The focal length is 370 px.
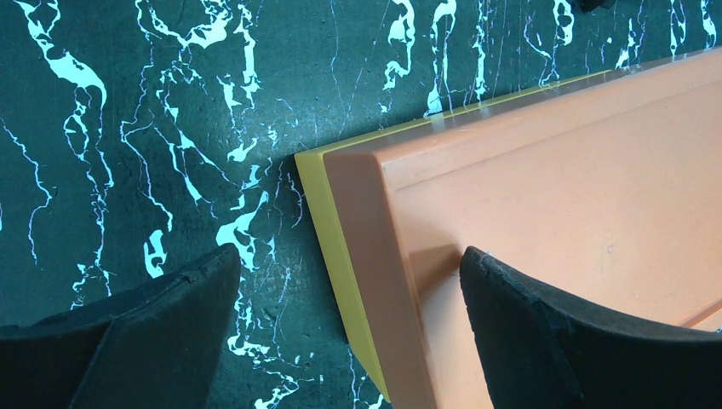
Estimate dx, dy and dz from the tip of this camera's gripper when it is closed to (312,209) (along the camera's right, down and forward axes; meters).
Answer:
(-0.027, -0.017, 0.111)

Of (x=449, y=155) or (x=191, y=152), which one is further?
(x=191, y=152)

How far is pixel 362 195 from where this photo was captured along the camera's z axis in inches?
5.84

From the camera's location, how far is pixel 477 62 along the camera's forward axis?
30.8 centimetres

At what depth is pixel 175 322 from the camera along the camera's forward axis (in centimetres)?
9.4

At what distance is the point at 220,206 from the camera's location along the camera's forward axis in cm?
25.2

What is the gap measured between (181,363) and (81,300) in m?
0.184

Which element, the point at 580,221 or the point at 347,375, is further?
the point at 347,375

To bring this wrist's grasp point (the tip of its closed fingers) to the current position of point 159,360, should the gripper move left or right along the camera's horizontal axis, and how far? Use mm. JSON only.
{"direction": "left", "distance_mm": 44}

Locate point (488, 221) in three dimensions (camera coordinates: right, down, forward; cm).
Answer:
(5.5, 0.6, 15.0)

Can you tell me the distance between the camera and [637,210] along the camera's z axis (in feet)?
0.606

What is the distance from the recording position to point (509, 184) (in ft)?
0.495

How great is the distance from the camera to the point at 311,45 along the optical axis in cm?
25.9

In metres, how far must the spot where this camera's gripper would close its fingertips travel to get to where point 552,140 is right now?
0.099

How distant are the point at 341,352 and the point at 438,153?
21.9cm

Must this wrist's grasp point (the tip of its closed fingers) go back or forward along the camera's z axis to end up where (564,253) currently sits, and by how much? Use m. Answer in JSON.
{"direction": "forward", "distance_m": 0.020}

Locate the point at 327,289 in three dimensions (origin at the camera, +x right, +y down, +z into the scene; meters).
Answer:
(-0.021, 0.063, 0.287)

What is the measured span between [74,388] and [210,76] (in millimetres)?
218

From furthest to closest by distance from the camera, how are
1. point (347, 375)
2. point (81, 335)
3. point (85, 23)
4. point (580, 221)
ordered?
point (347, 375), point (85, 23), point (580, 221), point (81, 335)

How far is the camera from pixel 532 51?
32.7 cm

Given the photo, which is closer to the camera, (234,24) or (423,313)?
(423,313)

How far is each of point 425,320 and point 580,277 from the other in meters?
0.087

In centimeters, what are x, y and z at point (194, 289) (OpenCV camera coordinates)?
(-4.6, 2.3, 10.6)

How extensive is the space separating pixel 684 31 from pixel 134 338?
55.8cm

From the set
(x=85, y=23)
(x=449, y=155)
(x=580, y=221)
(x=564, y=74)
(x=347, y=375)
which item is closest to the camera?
(x=449, y=155)

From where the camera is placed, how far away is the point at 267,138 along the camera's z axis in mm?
257

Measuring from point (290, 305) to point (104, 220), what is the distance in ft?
0.450
